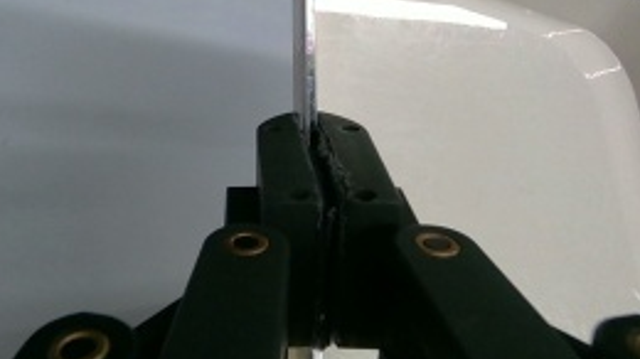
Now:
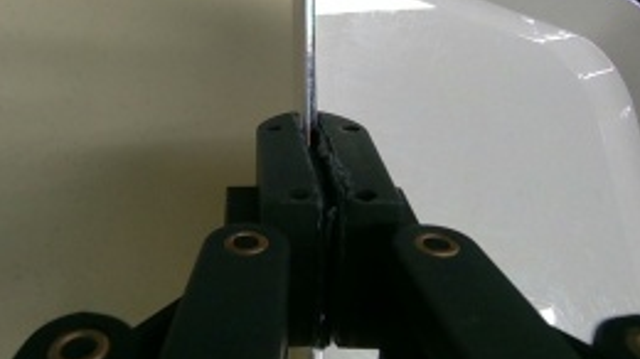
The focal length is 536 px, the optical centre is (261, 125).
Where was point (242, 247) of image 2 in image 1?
on the gripper
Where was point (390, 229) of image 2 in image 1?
on the gripper
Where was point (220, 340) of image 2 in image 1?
on the gripper
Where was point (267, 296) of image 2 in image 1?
on the gripper
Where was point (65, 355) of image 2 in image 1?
on the gripper
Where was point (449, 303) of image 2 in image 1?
on the gripper
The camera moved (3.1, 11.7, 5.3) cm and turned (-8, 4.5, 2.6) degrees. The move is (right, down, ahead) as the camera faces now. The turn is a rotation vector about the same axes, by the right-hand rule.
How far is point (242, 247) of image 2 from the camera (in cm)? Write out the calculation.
In image 1: it moves with the camera, so can't triangulate
Depth by eye ≈ 7.3 cm
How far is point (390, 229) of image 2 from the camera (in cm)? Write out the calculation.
In image 1: it moves with the camera, so can't triangulate
Depth by eye ≈ 7.6 cm
